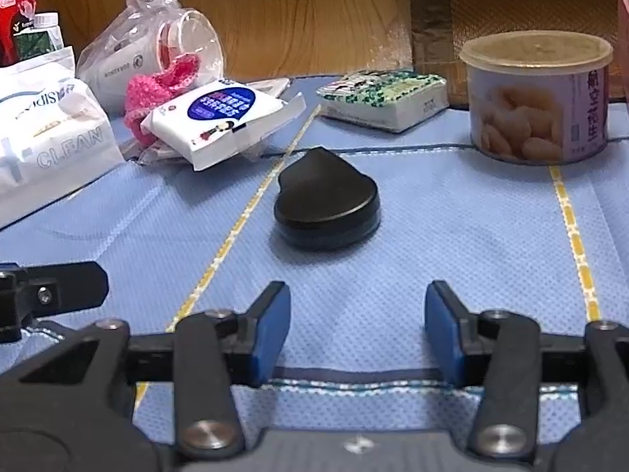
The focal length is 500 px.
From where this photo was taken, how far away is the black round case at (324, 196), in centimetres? 23.2 cm or so.
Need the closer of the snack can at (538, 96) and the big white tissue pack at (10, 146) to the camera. The snack can, by the look of it.
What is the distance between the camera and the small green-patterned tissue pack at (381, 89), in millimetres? 328 mm.
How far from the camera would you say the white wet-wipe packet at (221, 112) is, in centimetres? The depth is 31.7 cm.
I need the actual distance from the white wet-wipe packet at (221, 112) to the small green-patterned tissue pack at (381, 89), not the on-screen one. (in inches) ~4.2 in
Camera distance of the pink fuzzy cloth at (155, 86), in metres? Approximately 0.349 m.
